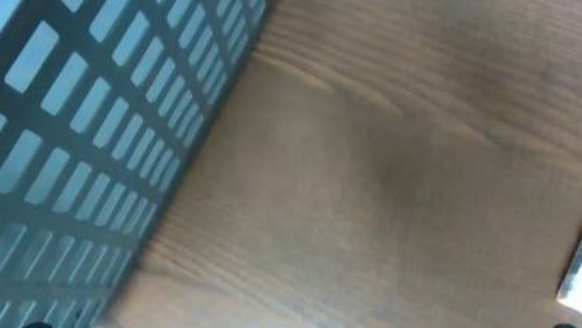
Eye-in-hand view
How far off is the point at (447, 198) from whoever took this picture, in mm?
The camera is 383 millimetres from the point at (447, 198).
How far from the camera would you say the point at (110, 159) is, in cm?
That's 26.4 centimetres.
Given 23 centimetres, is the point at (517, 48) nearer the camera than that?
no
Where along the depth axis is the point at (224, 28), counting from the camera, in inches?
Its depth is about 13.1 inches.
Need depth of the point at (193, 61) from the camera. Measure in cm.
About 30.8 centimetres.
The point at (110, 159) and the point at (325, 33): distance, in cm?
Close to 23.8 centimetres.
